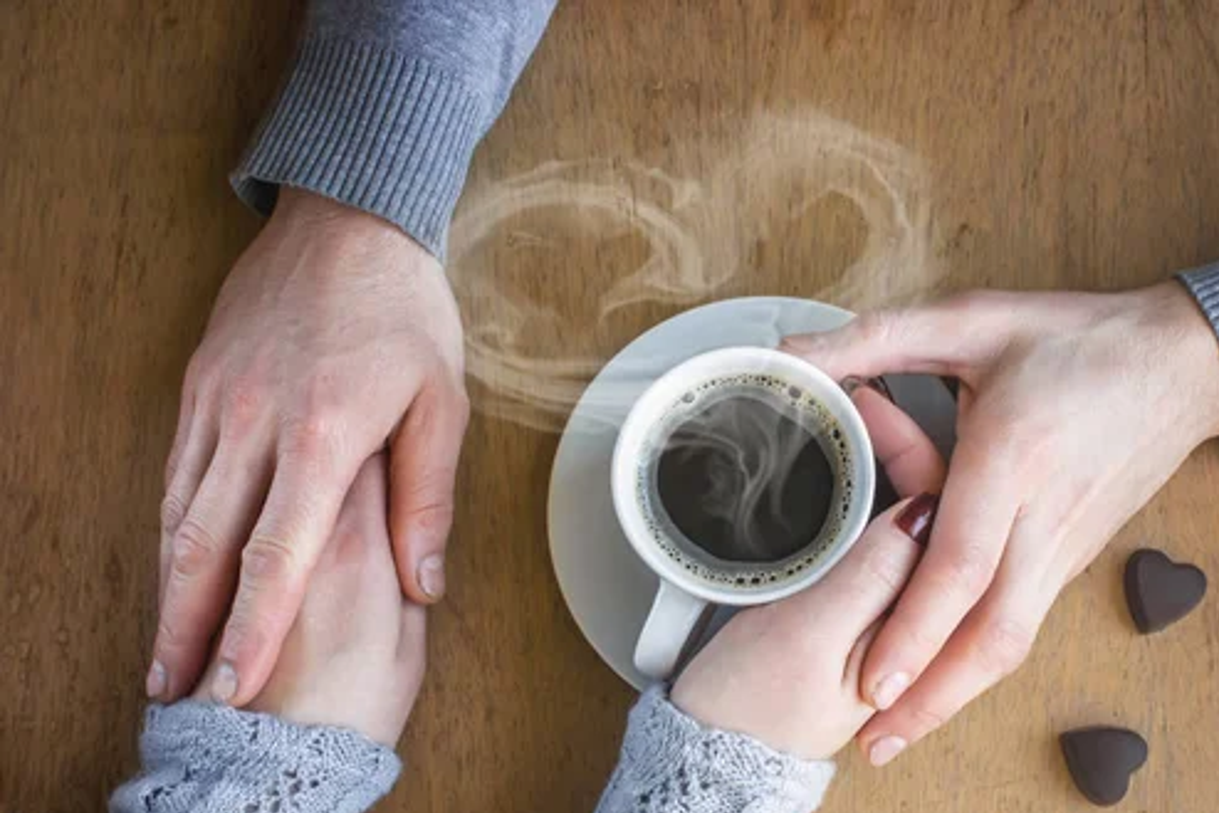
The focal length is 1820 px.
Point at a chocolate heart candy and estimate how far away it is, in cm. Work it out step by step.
Location: (1104, 762)
Endpoints: (1061, 754), (1141, 767)
Apparent size = sqrt((1141 - 1061)^2 + (767 - 754)^2) = 81 px
True size ≈ 2.9 cm
Distance from the camera = focal length * true size / apparent size = 1820 * 2.9 / 81 = 65.2 cm
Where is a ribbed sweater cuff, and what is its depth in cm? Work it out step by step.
Location: (367, 137)
Endpoints: (263, 124), (473, 149)
Apparent size = sqrt((473 - 263)^2 + (149 - 124)^2) = 211 px
True size ≈ 7.9 cm
Distance from the camera = focal length * true size / apparent size = 1820 * 7.9 / 211 = 68.1 cm
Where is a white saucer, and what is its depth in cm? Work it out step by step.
Location: (592, 441)
Endpoints: (557, 579), (819, 302)
Apparent size = sqrt((819 - 557)^2 + (579 - 302)^2) = 381 px
True size ≈ 13.9 cm
Distance from the camera = focal length * true size / apparent size = 1820 * 13.9 / 381 = 66.4 cm
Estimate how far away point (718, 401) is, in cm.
65.2
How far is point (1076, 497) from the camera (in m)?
0.657
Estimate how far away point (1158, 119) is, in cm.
71.4
